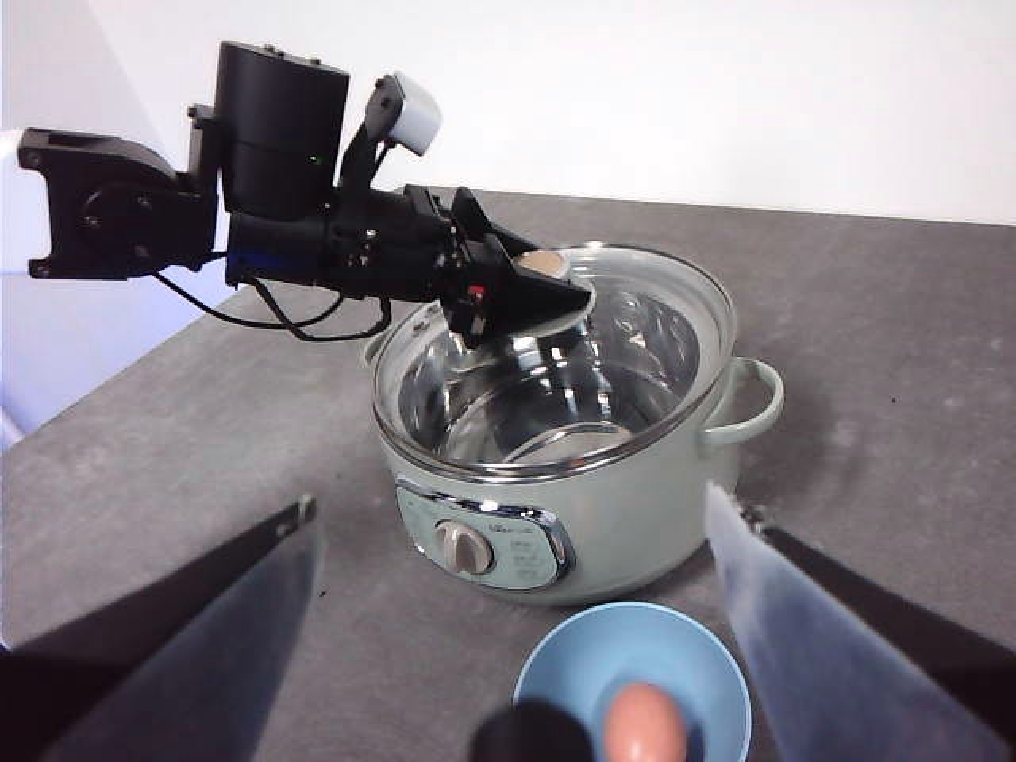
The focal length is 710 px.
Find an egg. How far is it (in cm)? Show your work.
Pixel: (643, 723)
Edges: (604, 722), (683, 722)
Size in the image = 683 - 604 = 79 px
Real size: about 4.2 cm
Distance from the camera = focal length * real size / size in the image = 710 * 4.2 / 79 = 37.7 cm
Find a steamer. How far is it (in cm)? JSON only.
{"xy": [635, 508], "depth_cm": 41.0}
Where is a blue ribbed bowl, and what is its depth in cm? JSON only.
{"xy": [699, 669], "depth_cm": 39.5}
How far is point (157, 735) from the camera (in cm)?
8.0
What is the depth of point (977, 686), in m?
0.069
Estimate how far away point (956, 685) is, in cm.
7.2
